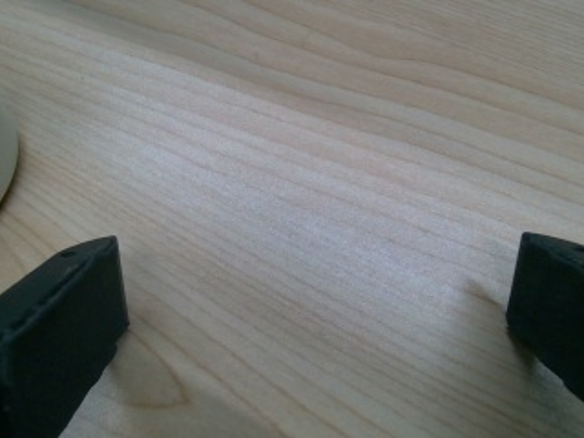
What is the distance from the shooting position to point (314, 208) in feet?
0.365

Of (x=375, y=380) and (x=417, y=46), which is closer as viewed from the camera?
(x=375, y=380)

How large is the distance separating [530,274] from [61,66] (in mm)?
152

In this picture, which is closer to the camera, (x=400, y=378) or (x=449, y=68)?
(x=400, y=378)

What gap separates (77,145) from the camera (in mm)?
119

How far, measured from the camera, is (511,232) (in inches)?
4.32

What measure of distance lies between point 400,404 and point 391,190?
0.184ft

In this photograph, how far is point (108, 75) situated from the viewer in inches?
5.21

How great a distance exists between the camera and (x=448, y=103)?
0.131 metres

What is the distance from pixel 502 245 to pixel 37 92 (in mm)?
151

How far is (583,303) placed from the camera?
0.221ft

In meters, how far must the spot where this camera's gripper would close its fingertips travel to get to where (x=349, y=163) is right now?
0.026

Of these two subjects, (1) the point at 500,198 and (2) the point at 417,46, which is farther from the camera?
(2) the point at 417,46

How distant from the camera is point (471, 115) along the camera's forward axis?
0.421 feet

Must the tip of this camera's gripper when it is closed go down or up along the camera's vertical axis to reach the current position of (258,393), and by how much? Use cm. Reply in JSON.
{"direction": "down", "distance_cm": 3.3}

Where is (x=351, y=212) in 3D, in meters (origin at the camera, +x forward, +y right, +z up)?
(0.111, 0.016, 0.002)

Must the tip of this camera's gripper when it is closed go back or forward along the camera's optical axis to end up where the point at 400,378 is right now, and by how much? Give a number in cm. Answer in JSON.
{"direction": "back", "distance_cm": 2.0}

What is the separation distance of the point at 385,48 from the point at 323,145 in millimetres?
49

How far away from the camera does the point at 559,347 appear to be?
0.073 meters

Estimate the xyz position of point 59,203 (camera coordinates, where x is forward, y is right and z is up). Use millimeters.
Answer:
(110, -66, 4)

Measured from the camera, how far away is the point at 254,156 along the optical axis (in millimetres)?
119

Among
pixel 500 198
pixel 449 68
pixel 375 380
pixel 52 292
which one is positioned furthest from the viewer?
pixel 449 68

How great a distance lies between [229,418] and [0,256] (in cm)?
7.3

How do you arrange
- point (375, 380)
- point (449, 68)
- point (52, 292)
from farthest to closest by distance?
point (449, 68) > point (375, 380) > point (52, 292)

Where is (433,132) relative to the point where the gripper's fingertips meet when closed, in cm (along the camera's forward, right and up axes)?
(1.2, 3.8, 3.4)

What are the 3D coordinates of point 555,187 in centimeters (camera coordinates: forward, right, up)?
(11.7, 7.7, 0.9)

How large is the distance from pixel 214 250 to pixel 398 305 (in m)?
0.049
